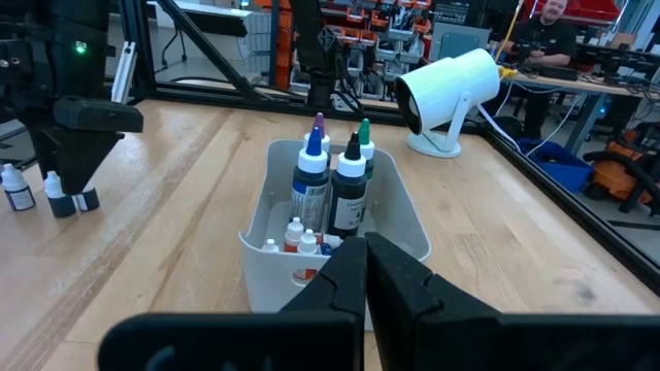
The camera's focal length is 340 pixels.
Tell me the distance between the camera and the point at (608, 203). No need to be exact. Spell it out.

Eight feet.

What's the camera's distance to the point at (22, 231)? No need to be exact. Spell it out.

One foot.

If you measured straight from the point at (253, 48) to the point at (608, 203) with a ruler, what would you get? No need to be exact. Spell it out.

Ten feet.

